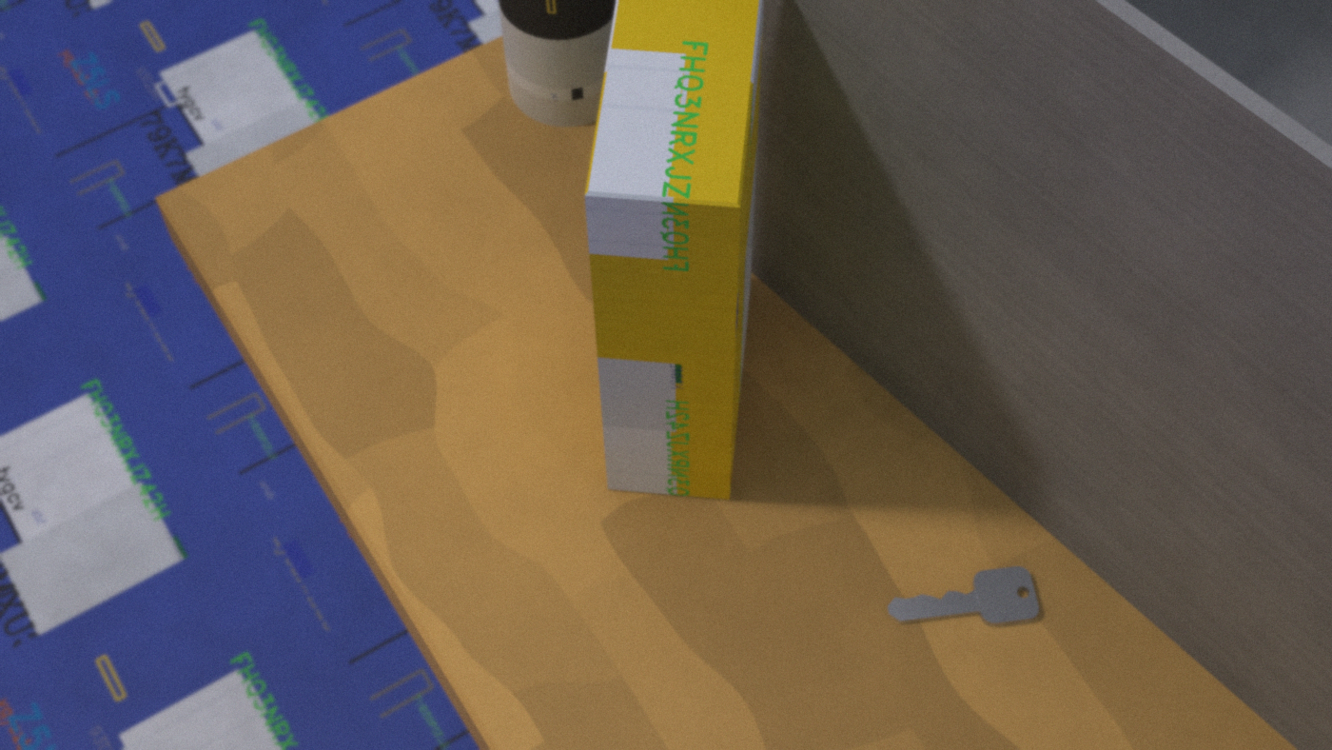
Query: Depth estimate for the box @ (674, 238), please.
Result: 49 cm
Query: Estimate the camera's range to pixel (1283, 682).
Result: 55 cm
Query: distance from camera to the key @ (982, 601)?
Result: 59 cm
